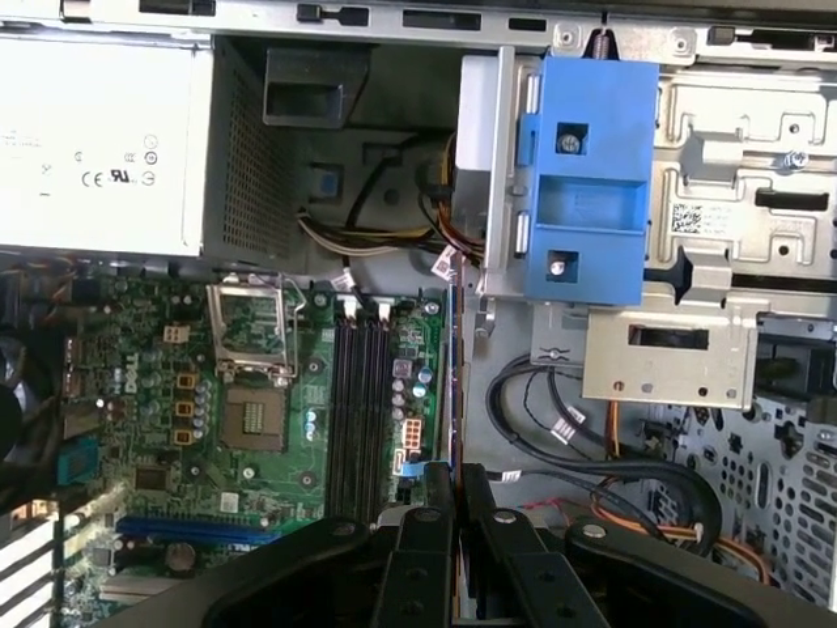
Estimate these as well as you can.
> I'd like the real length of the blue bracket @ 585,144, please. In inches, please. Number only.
3.2
